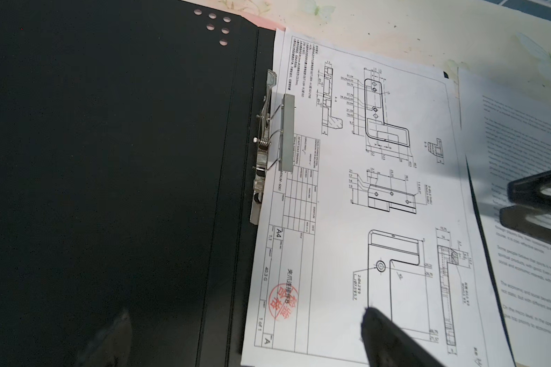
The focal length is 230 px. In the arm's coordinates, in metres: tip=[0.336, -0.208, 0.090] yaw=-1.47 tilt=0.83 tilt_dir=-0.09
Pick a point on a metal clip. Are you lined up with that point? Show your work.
Metal clip: pixel (289, 136)
Going straight down, the gripper lands at: (220, 298)
Gap right in the picture ≈ 0.053 m
Gap up in the picture ≈ 0.114 m
Picture right, in the arm's axes = (cos(yaw), sin(yaw)) = (cos(-1.47), sin(-1.47)) = (0.101, -0.995)
Picture up, in the arm's axes = (-sin(yaw), cos(yaw)) = (0.995, 0.101)
Move = gap right × picture right + gap up × picture up = 0.053 × (0.101, -0.995) + 0.114 × (0.995, 0.101) = (0.119, -0.041) m
Target = tip + move = (0.336, -0.208) + (0.119, -0.041) = (0.455, -0.249) m
Length of the move = √(0.119² + (-0.041)²) = 0.126 m
Lined up (within 0.02 m)? 0.126 ≥ 0.02, so no
